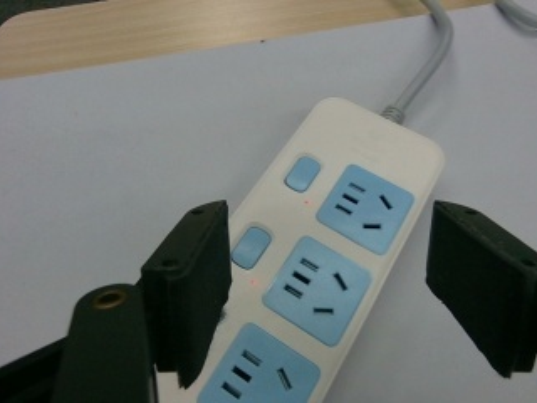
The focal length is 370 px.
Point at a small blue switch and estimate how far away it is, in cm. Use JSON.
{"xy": [252, 245], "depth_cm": 15.3}
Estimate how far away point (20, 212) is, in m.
0.19
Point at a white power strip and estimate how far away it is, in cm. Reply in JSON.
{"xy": [326, 215], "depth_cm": 15.9}
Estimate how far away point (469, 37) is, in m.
0.25
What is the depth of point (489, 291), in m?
0.08
